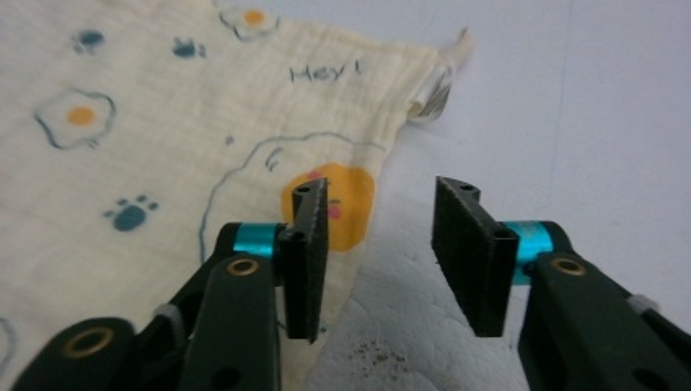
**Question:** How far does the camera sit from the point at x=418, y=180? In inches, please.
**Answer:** Maybe 5.3 inches.

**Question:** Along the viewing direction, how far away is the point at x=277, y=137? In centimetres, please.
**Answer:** The depth is 14.2 centimetres.

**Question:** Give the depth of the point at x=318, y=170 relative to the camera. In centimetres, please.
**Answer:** It's 13.4 centimetres away.

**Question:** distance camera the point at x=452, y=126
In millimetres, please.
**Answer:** Close to 151 millimetres.

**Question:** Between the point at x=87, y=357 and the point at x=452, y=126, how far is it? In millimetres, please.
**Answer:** Just about 141 millimetres.

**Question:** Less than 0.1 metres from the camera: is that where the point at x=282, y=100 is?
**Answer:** no

